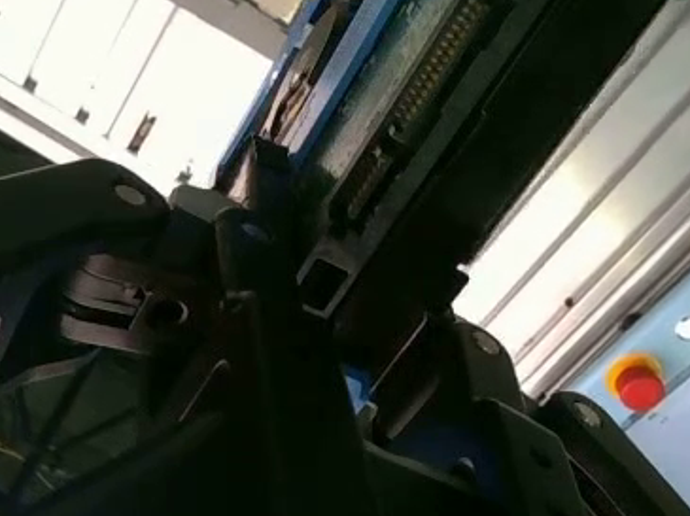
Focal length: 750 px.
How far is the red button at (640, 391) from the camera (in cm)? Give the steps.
Actual size: about 3.0 cm
Edge pixels: (629, 368), (649, 408)
Size in the image = sqrt((649 - 629)^2 + (408 - 368)^2) = 45 px
Depth = focal length * actual size / size in the image = 750 * 3.0 / 45 = 50.0 cm
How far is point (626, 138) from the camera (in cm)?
48.3
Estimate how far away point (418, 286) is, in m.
0.127
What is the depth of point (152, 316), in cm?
11.1
